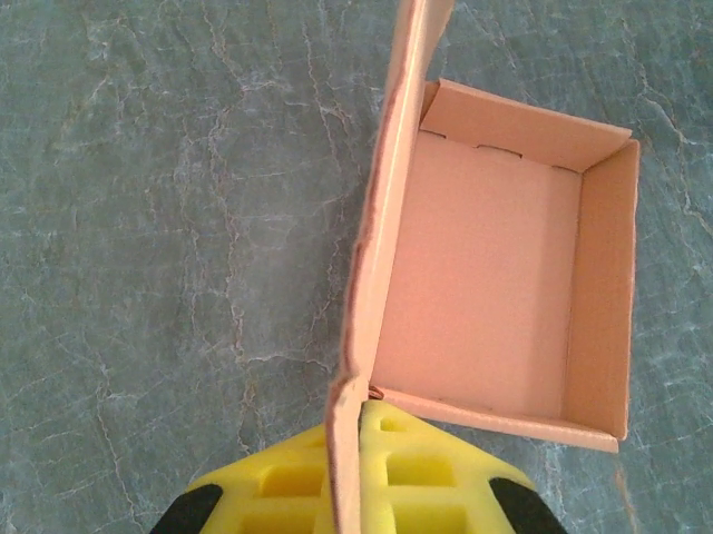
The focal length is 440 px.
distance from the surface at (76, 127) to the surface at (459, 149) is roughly 20.1 centimeters
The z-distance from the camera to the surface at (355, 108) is 24.5 centimeters.
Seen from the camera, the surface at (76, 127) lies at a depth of 22.2 centimeters.
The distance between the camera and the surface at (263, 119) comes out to 23.6 centimeters.
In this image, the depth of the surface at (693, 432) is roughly 22.3 centimeters.
